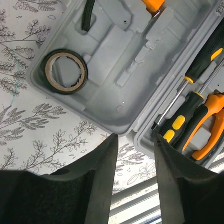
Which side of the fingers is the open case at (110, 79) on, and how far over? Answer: Left 29 millimeters
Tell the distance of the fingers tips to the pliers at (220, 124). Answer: 147 millimeters
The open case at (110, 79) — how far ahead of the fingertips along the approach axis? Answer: 84 millimeters
